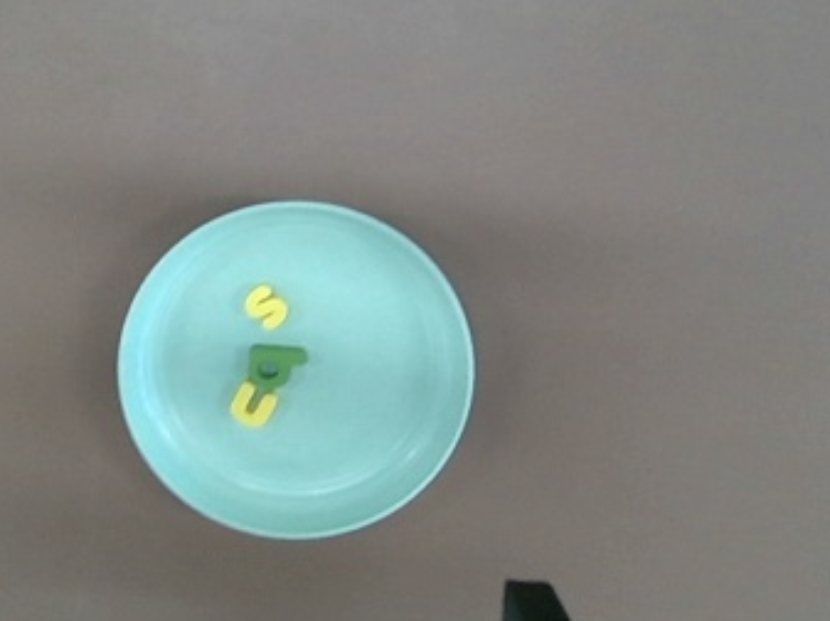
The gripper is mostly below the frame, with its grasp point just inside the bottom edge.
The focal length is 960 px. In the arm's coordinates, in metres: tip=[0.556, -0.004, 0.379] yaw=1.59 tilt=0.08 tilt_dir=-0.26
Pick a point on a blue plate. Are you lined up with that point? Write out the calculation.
Blue plate: at (296, 351)
Going straight down, the gripper lands at: (282, 235)
Error right in the image ≈ 0.007 m
Error up in the image ≈ -0.068 m
Image right, in the arm's axes = (cos(yaw), sin(yaw)) = (cos(1.59), sin(1.59)) = (-0.019, 1.000)
Image up, in the arm's axes = (-sin(yaw), cos(yaw)) = (-1.000, -0.019)
Move = error right × image right + error up × image up = 0.007 × (-0.019, 1.000) + (-0.068) × (-1.000, -0.019) = (0.068, 0.008) m
Target = tip + move = (0.556, -0.004) + (0.068, 0.008) = (0.624, 0.004) m
Length of the move = √(0.068² + 0.008²) = 0.068 m
Lined up (within 0.02 m)? 0.068 ≥ 0.02, so no
